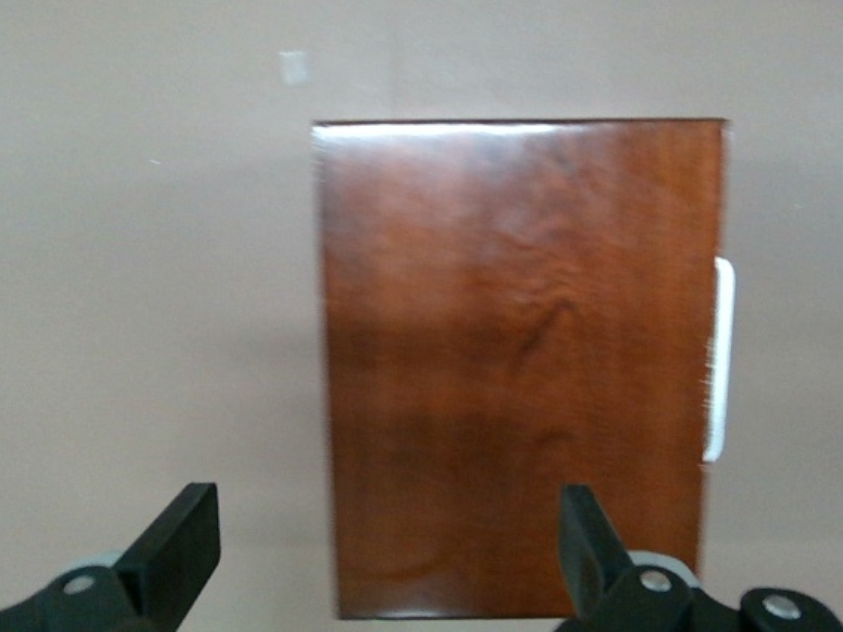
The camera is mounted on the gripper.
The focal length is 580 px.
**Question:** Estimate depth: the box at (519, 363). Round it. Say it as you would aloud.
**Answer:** Thirty-eight centimetres.

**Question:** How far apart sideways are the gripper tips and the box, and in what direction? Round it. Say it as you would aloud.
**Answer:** Seven centimetres to the right.

